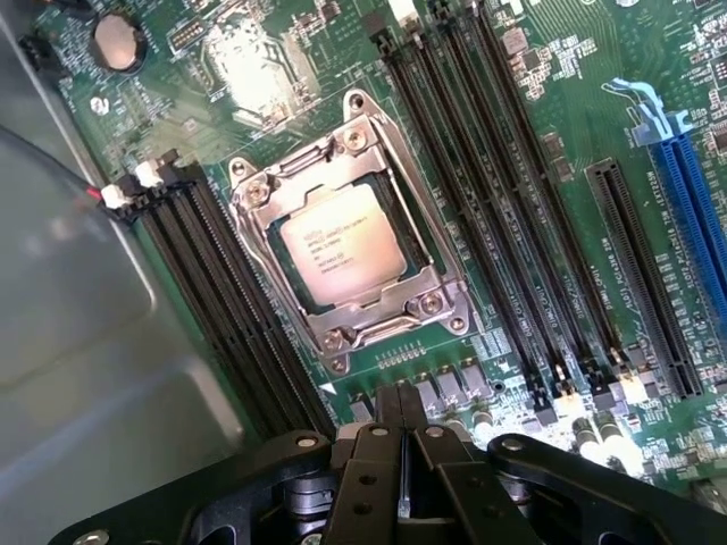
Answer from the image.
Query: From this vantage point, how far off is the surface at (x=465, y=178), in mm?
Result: 163
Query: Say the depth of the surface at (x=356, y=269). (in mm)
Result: 178
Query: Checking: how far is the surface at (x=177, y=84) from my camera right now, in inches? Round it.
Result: 7
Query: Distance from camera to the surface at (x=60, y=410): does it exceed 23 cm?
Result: Nope.
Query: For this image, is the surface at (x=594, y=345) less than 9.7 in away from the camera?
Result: Yep.
